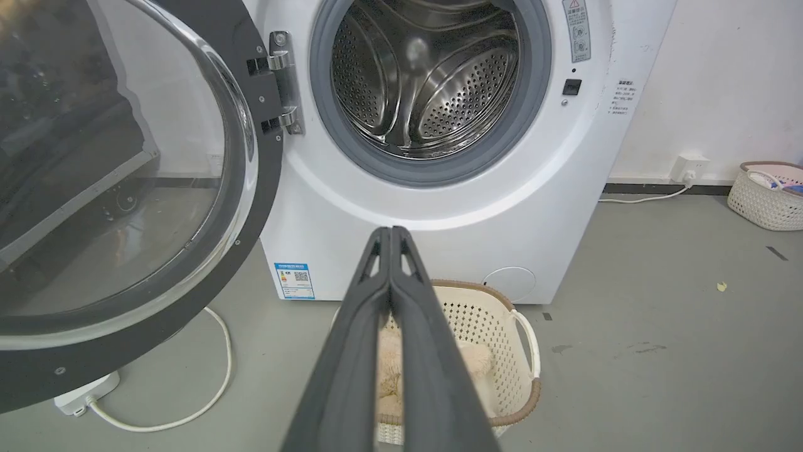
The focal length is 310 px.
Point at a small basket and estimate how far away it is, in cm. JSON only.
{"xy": [483, 317], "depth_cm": 57.7}
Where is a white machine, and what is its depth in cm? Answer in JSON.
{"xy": [494, 215], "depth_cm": 54.0}
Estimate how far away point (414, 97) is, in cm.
80.4
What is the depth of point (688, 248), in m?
0.869
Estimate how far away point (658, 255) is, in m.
0.851
